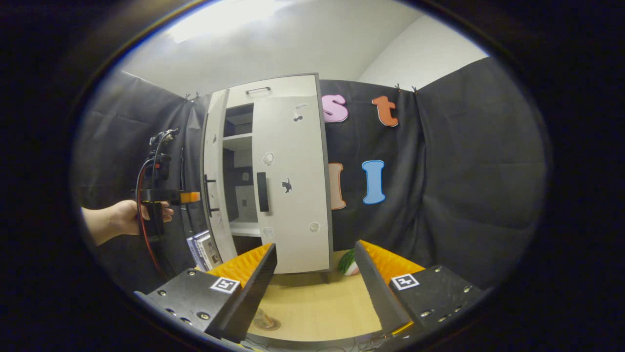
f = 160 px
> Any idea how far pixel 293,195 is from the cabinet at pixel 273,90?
20.0 inches
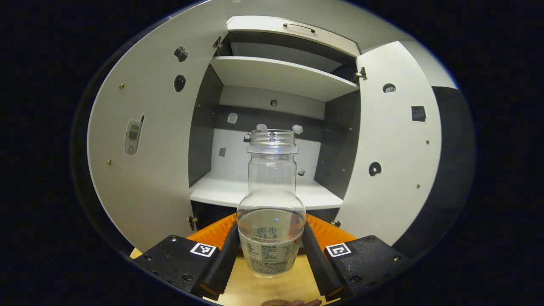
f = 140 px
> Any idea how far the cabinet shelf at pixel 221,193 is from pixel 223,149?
10.0 inches
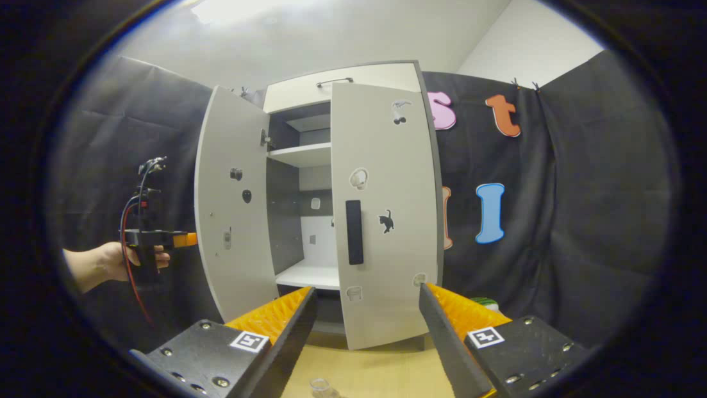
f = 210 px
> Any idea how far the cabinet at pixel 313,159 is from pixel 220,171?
14.4 inches
